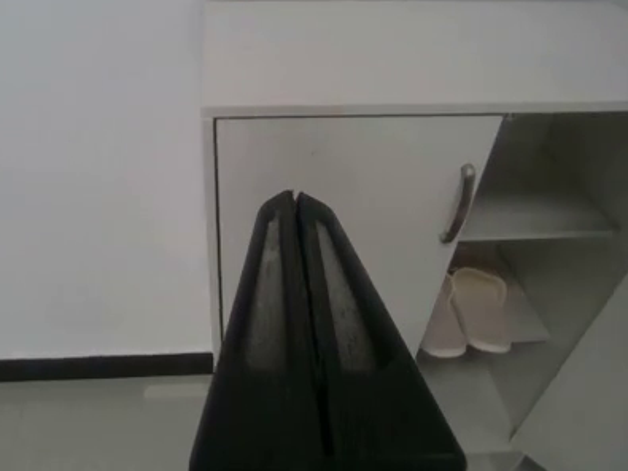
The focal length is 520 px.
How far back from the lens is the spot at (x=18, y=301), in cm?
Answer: 96.5cm
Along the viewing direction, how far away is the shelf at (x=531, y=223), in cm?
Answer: 75.3cm
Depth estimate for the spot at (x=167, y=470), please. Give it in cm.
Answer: 103.4cm
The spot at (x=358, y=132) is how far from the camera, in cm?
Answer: 48.4cm
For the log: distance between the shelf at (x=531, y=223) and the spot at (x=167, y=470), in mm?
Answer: 818mm
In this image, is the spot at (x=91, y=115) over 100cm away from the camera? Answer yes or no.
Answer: no
